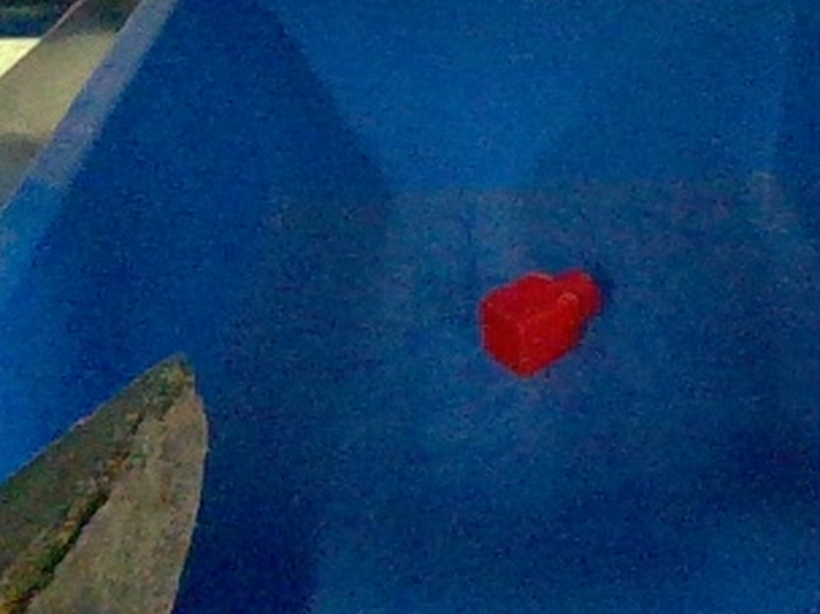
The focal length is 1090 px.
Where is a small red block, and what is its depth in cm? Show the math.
Location: (534, 320)
Edge pixels: (485, 346), (599, 289)
Size in pixels = sqrt((599 - 485)^2 + (346 - 289)^2) = 127 px
Physical size: about 6.4 cm
Depth = focal length * physical size / size in pixels = 1090 * 6.4 / 127 = 54.9 cm
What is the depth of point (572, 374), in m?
0.531
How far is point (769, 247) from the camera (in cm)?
62.1
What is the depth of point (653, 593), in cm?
42.1
